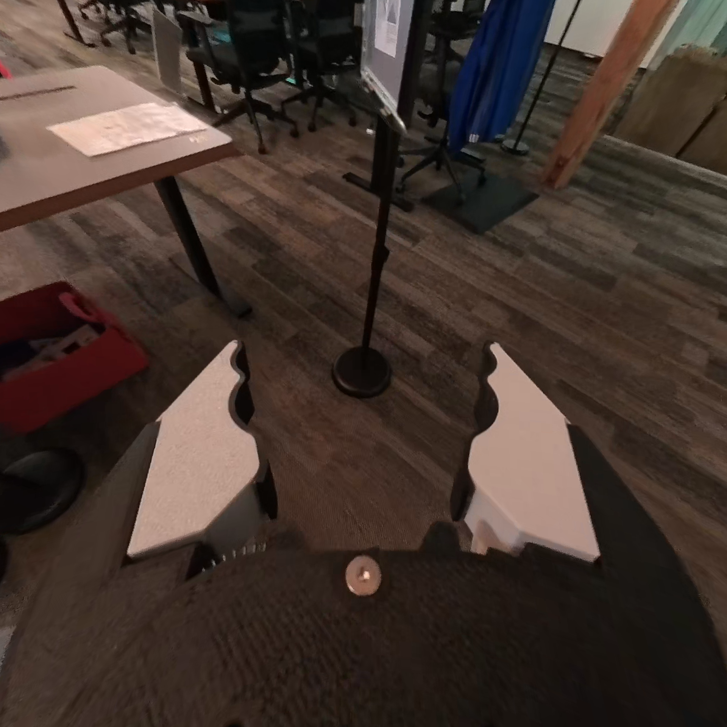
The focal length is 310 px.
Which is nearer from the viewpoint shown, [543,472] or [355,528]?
[543,472]

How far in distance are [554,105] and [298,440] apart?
457.6cm

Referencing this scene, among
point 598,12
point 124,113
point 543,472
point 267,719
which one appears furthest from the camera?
point 598,12

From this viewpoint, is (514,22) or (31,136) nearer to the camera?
(31,136)

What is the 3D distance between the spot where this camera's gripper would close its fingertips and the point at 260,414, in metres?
1.081

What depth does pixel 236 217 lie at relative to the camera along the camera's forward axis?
180.4cm

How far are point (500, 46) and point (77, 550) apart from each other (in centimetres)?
211.8

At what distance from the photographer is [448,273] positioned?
1674 millimetres

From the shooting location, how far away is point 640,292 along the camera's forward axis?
5.635 ft

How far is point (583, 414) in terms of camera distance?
1.251 metres

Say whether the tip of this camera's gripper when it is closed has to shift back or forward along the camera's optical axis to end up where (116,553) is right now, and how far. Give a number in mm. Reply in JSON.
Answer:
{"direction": "back", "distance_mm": 97}

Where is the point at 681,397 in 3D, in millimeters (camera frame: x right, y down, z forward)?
(1398, 147, 1340)

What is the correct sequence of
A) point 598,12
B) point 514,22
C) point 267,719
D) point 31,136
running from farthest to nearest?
point 598,12 → point 514,22 → point 31,136 → point 267,719

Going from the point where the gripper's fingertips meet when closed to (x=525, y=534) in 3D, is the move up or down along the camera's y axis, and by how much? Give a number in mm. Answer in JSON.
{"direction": "down", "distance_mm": 48}

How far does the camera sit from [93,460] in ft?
3.299

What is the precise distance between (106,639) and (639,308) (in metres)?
2.234

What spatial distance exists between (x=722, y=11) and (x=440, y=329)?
6059 mm

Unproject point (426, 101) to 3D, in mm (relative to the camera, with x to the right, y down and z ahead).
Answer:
(367, -1536, 1787)

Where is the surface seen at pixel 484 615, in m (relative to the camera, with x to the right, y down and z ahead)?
(0.018, 0.038, 0.045)

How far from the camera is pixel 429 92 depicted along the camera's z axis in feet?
5.631

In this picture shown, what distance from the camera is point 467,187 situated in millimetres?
2190

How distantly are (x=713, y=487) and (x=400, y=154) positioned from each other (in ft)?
8.269

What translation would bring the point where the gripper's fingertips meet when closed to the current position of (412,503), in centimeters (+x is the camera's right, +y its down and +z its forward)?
(16.4, 47.8, 85.9)

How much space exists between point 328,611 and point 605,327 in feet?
6.391

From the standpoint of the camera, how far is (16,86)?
2.979 ft

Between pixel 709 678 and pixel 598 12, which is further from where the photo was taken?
pixel 598 12

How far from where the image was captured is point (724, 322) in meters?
1.633
